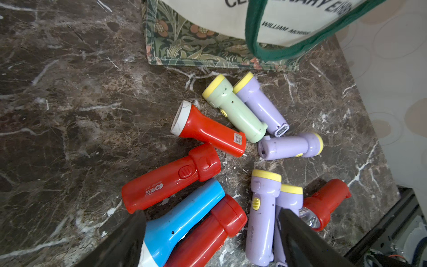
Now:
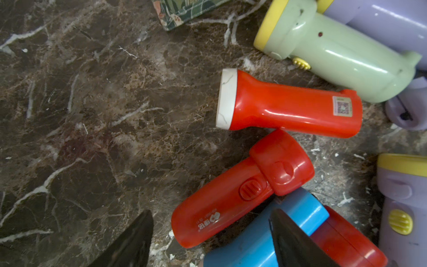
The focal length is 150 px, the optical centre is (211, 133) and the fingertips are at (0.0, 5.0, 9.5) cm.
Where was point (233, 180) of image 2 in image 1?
[176, 166]
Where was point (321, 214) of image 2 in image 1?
[221, 193]
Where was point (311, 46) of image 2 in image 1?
[228, 106]
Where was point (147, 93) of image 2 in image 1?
[121, 96]
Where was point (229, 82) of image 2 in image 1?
[186, 107]
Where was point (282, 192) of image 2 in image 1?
[203, 177]
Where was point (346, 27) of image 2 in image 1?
[243, 104]
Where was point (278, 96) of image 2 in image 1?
[210, 125]
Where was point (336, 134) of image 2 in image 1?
[233, 152]
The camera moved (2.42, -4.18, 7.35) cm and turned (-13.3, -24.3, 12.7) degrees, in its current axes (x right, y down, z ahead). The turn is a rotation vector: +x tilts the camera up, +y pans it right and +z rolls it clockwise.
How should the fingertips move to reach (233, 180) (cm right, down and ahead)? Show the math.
Same point in image 1: (176, 166)
Lens distortion: small
Without the rotation = (176, 166) rotated by (13.3, 24.3, -12.7) degrees = (245, 130)
Shift in y = 130 - 180 = -50 px
Pixels from centre = 130 - 133 = -3 px
Depth = (focal length · move down - pixels from centre · move ahead) / shift = (150 · (-4.18) - (-3) · 7.35) / (-50) = (-627 - (-22.05)) / (-50) = -604.95 / (-50) = 12.1 cm
Right of the camera ≈ 1.8 cm
Down from the camera ≈ 3.6 cm
From the fingertips = (right, down, depth) - fingertips = (1.8, 3.6, 12.1) - (0.0, 5.0, 9.5) = (1.8, -1.4, 2.6) cm
Would closing now pinch that exact spot? no
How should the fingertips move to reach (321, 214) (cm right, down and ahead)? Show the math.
Same point in image 1: (221, 193)
Lens distortion: small
Without the rotation = (221, 193) rotated by (13.3, 24.3, -12.7) degrees = (299, 149)
Shift in y = 149 - 214 = -65 px
Pixels from centre = 149 - 133 = 16 px
Depth = (focal length · move down - pixels from centre · move ahead) / shift = (150 · (-4.18) - 16 · 7.35) / (-65) = (-627 - 117.6) / (-65) = -744.6 / (-65) = 11.5 cm
Right of the camera ≈ 8.5 cm
Down from the camera ≈ 5.8 cm
From the fingertips = (right, down, depth) - fingertips = (8.5, 5.8, 11.5) - (0.0, 5.0, 9.5) = (8.5, 0.8, 2.0) cm
Would closing now pinch that exact spot? no
